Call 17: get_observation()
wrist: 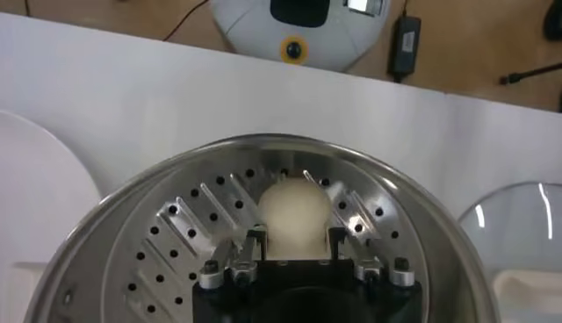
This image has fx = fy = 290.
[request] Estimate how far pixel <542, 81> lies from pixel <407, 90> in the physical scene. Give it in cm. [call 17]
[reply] approx 121.4 cm
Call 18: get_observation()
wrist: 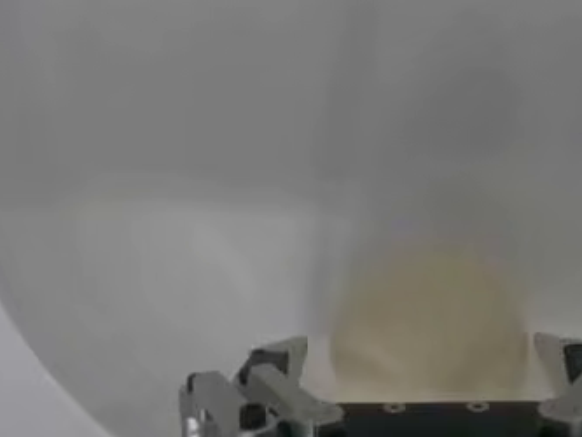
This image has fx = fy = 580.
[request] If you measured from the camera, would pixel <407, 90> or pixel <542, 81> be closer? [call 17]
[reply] Should be pixel <407, 90>.
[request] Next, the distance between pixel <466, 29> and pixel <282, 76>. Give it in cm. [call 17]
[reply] They're about 113.0 cm apart.
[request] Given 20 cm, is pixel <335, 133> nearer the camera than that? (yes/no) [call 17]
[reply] No.
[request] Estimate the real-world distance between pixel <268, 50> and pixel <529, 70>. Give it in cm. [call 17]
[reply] 109.4 cm
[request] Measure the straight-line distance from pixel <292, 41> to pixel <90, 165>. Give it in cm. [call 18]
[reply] Around 8.8 cm, point to point.
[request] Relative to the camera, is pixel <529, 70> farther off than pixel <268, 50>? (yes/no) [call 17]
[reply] Yes.
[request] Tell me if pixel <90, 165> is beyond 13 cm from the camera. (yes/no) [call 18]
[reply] Yes.
